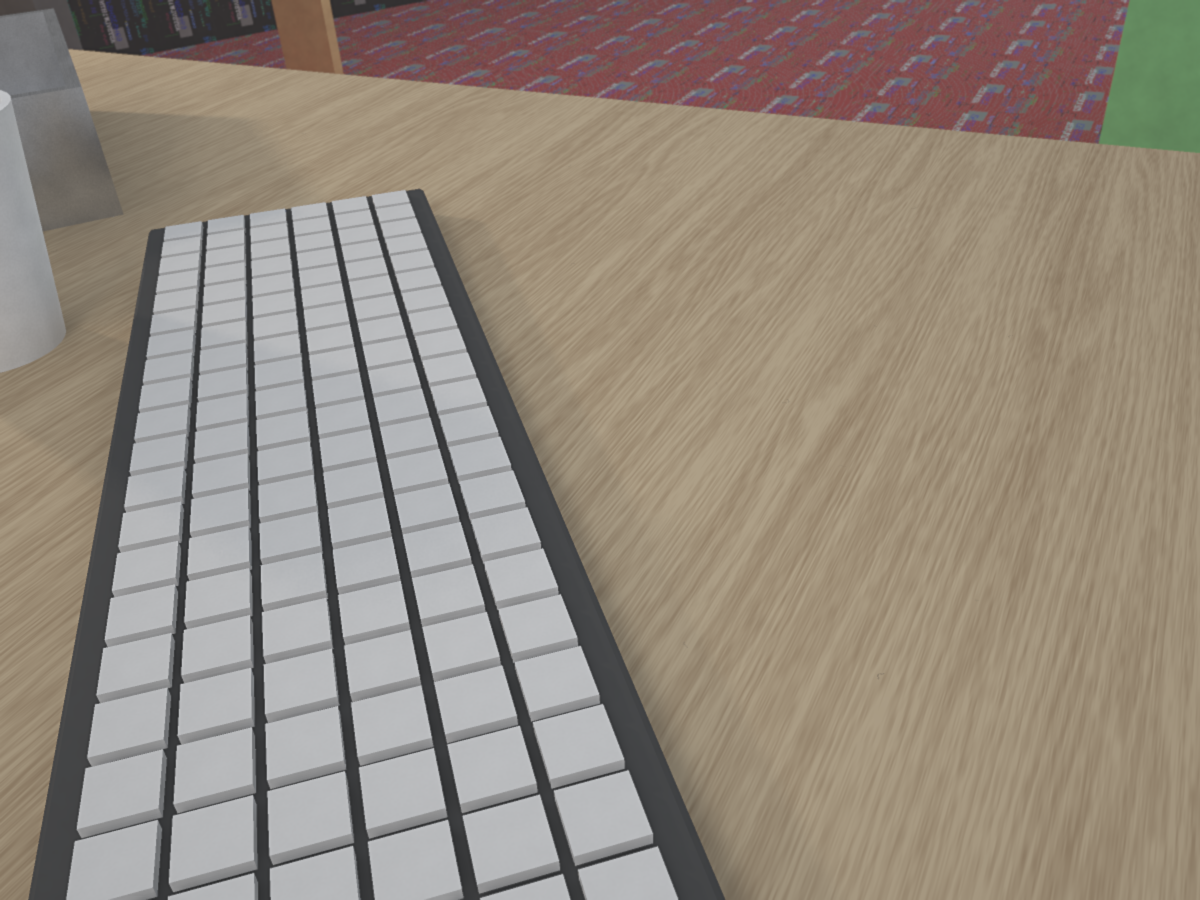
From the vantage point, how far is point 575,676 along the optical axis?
0.241 meters

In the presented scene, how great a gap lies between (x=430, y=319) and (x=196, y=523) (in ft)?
0.423

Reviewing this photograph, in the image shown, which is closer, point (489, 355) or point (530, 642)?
point (530, 642)

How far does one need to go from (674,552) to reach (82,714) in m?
0.156

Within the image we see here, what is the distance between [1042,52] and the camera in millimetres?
3167

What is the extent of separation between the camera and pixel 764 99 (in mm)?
2935

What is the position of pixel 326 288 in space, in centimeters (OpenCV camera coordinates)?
(-10.9, -6.5, 42.1)

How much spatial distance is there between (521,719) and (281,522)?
102mm

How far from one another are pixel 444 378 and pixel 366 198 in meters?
0.191

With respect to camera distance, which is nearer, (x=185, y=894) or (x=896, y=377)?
(x=185, y=894)

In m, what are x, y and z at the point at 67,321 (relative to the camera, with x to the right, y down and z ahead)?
(-0.227, -0.055, 0.448)

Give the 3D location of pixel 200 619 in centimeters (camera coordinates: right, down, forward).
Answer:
(-10.1, 4.3, 26.5)

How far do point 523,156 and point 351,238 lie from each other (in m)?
0.160

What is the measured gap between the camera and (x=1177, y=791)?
0.744 feet

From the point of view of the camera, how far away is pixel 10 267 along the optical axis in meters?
0.397

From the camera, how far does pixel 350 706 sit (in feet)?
0.792

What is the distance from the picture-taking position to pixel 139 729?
0.235 metres

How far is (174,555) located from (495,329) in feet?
0.563

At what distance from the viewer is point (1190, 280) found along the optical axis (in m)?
0.421

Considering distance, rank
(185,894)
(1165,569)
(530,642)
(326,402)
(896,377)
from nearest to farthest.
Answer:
(185,894) < (530,642) < (1165,569) < (326,402) < (896,377)

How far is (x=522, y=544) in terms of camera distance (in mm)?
281

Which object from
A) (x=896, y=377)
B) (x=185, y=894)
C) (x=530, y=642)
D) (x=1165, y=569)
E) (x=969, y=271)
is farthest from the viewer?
(x=969, y=271)

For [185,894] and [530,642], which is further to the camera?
[530,642]
